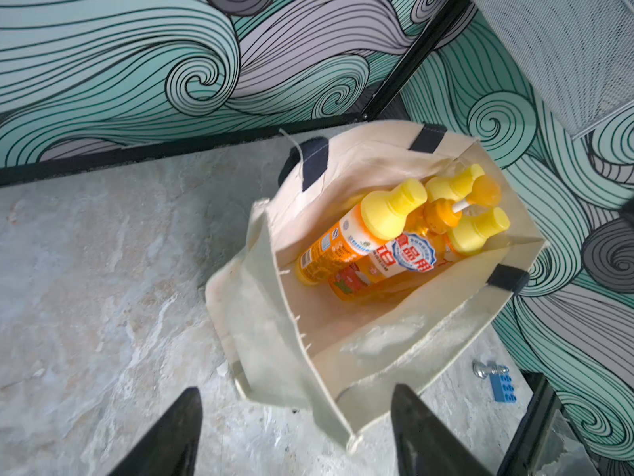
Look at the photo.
Report the depth difference of the spot at pixel column 241, row 93 with respect to the spot at pixel column 35, row 88. No need to be exact. Reply in plain English.
Close to 7 inches.
Not the pixel distance, the real one: how far is the spot at pixel column 49, row 107 from the spot at pixel column 241, row 93? No need to be exact. Reply in plain English.
Close to 10 inches.
Let me know the depth of the spot at pixel column 229, row 398. No need to be exact. Reply in plain English.
Roughly 13 inches.
Need the farther of the spot at pixel column 134, row 422 and the spot at pixel column 264, row 434 from the camera. Reply in plain English.
The spot at pixel column 264, row 434 is deeper.
What's the distance from my viewpoint to the spot at pixel column 49, row 107? No need to be exact. Reply in plain English.
Roughly 12 inches.
